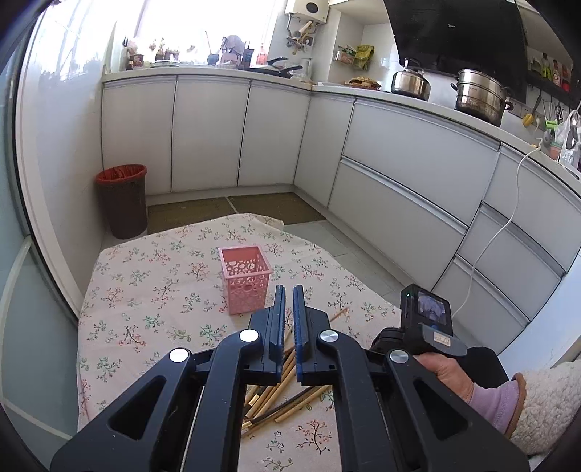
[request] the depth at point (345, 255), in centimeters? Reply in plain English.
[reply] 105.5 cm, roughly.
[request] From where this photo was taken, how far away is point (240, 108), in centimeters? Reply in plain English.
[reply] Somewhere near 103.9 cm.
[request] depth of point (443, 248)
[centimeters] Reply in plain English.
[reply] The camera is 69.7 cm from point (443, 248).
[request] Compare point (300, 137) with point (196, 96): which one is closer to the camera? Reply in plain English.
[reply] Point (196, 96), I think.
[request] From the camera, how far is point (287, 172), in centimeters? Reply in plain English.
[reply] Approximately 143.9 cm.
